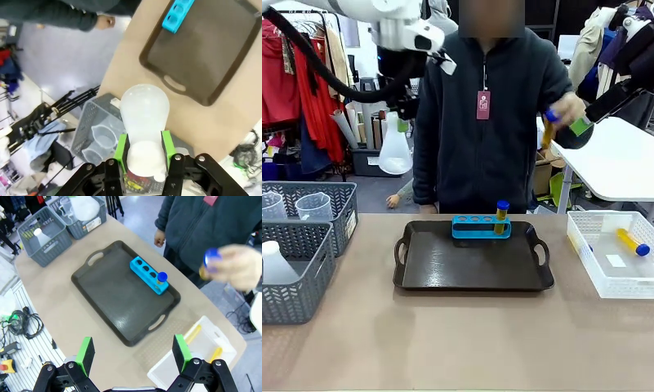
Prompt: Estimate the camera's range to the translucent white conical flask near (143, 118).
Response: 0.170 meters

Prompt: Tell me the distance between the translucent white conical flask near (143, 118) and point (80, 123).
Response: 0.417 meters

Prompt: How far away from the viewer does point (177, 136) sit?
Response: 0.551 meters

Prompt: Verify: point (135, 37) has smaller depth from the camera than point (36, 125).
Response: yes

